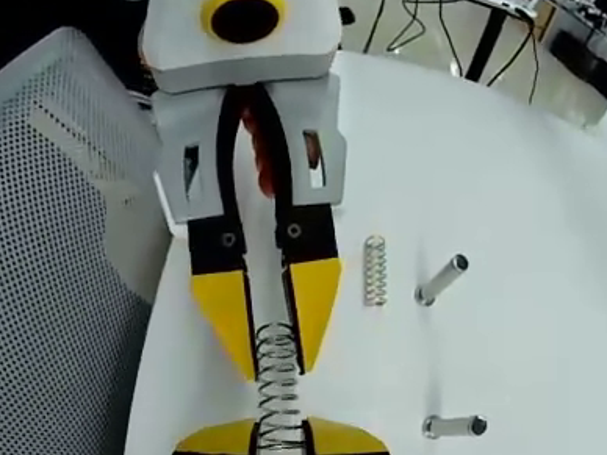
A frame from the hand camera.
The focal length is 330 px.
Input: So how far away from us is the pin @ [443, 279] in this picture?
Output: 199 millimeters
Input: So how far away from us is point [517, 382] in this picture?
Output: 202 millimeters
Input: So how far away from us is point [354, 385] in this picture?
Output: 196 millimeters
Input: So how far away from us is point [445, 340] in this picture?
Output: 218 millimeters
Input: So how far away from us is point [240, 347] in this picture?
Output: 121 millimeters
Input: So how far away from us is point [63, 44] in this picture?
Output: 152 millimeters
